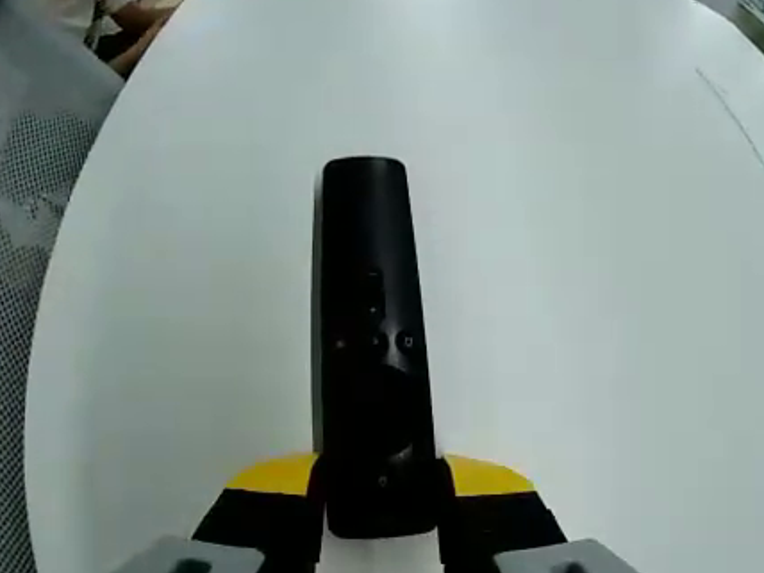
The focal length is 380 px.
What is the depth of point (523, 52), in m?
0.228
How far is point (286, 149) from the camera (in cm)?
18.6
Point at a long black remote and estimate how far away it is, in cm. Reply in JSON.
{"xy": [377, 434], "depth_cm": 11.6}
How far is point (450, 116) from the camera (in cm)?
19.5
